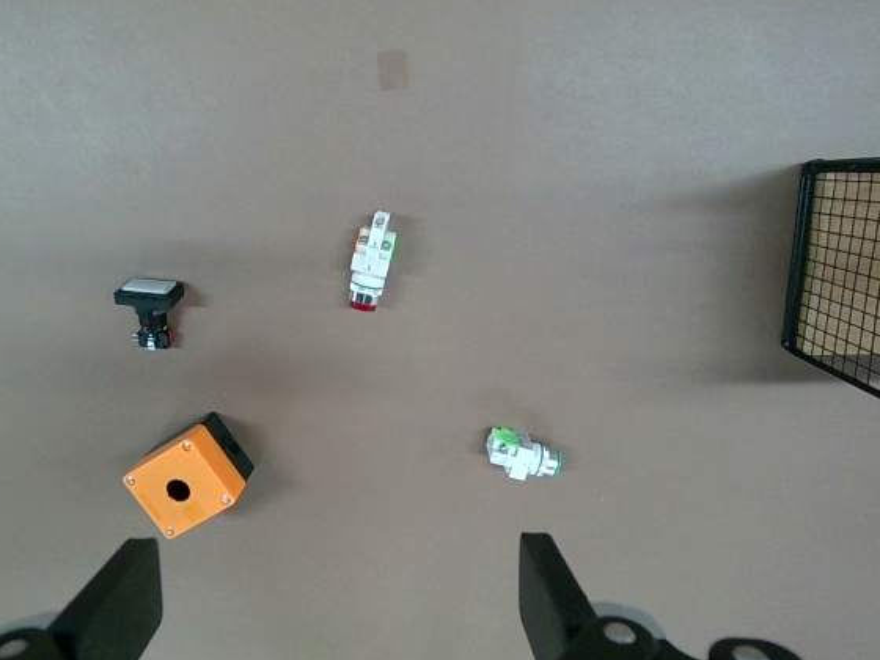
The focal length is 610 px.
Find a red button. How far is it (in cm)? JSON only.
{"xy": [373, 256], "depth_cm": 49.3}
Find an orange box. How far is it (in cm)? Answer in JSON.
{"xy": [189, 475], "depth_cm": 52.5}
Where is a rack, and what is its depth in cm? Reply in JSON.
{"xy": [838, 274], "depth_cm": 46.8}
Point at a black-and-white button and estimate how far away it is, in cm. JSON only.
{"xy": [148, 310], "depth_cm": 52.0}
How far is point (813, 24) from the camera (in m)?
0.46
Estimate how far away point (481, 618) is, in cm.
61.1
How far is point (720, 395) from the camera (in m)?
0.53
